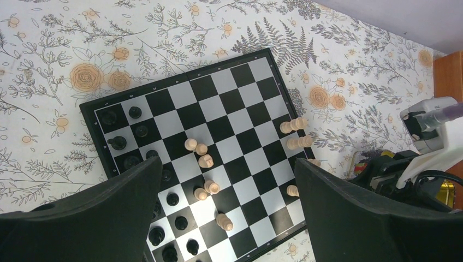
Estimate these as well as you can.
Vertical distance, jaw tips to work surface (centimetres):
19
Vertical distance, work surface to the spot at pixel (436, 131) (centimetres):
21
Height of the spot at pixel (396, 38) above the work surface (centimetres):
0
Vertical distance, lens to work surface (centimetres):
34
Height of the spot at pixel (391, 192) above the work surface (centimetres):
17
